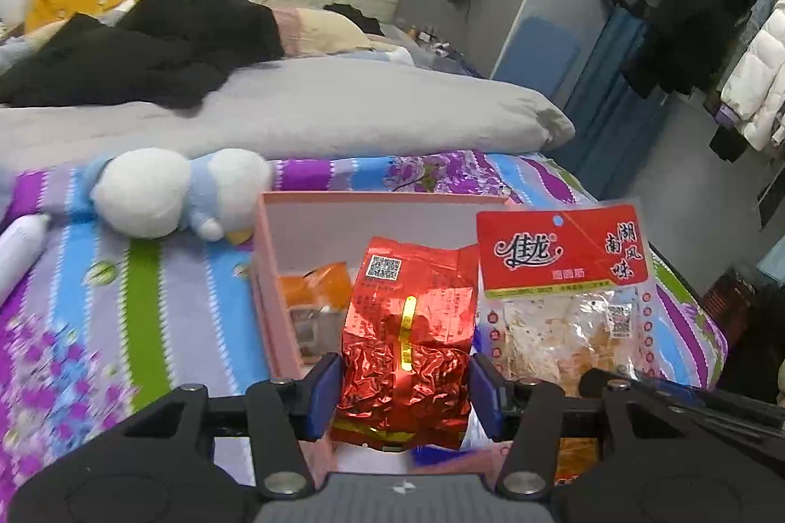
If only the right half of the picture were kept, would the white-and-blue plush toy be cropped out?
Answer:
yes
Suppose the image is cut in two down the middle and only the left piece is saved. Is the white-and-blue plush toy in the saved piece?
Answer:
yes
